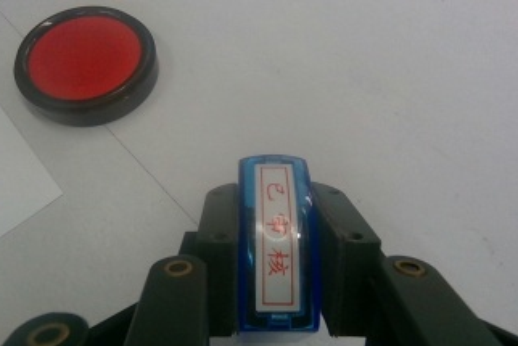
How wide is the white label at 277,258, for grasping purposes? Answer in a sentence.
My estimate is 1cm.
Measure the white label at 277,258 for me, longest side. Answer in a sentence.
I make the white label at 277,258 about 4cm.
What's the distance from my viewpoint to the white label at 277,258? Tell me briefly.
9cm, roughly.
